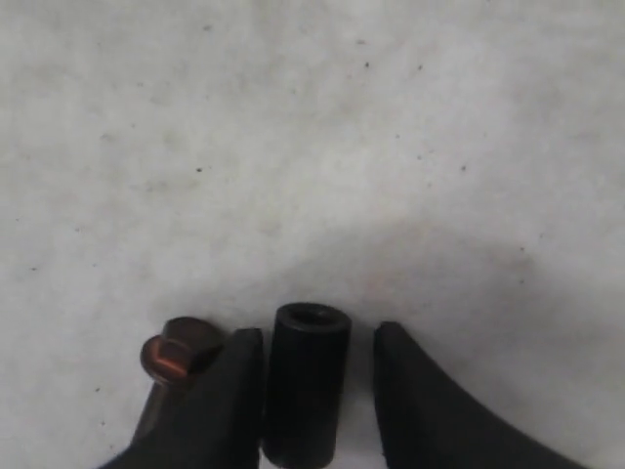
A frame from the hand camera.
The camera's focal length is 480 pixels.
Question: camera to the black sleeve near column 308, row 391 distance pls
Answer: Approximately 10.2 centimetres

Question: Estimate how far from the lens the point at column 312, row 384 is.
Answer: Approximately 10.1 centimetres

Question: What's the distance to the point at column 332, row 316 from the camera position?
Answer: Approximately 10.9 centimetres

Question: Looking at this photo, is the point at column 86, row 416 farther from the camera than the point at column 262, row 367? (yes/no)
Answer: Yes

Question: What depth would a depth sensor at the camera report for the point at column 269, row 110?
Answer: Approximately 11.2 centimetres

Question: What distance is the point at column 270, row 374 from the camera at?
Answer: Approximately 10.6 centimetres

